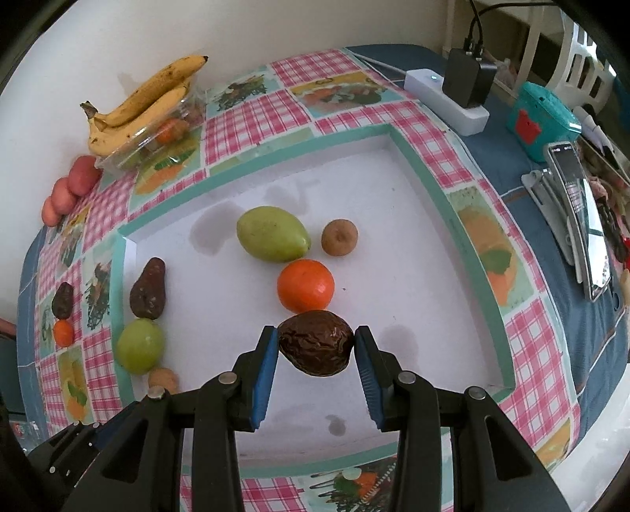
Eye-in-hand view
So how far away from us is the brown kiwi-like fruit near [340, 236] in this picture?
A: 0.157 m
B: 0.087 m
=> A
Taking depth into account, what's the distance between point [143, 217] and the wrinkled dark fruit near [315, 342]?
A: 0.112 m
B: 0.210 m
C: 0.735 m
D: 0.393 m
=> B
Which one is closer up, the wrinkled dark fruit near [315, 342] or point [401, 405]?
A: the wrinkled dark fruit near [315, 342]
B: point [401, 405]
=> B
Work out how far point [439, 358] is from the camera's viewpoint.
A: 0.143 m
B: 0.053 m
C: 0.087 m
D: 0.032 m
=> A
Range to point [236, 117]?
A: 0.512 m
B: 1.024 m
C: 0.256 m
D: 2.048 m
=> C
